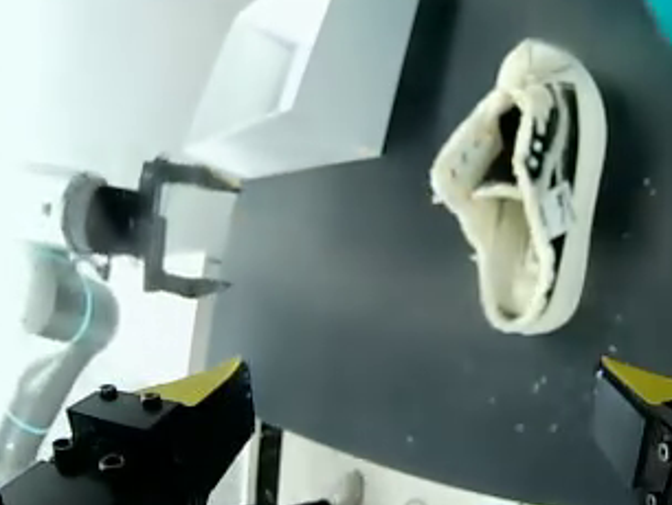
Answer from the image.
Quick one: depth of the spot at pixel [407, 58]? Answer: approximately 58.8 cm
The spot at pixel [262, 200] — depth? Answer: approximately 79.8 cm
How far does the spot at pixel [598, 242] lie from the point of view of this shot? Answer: approximately 33.0 cm
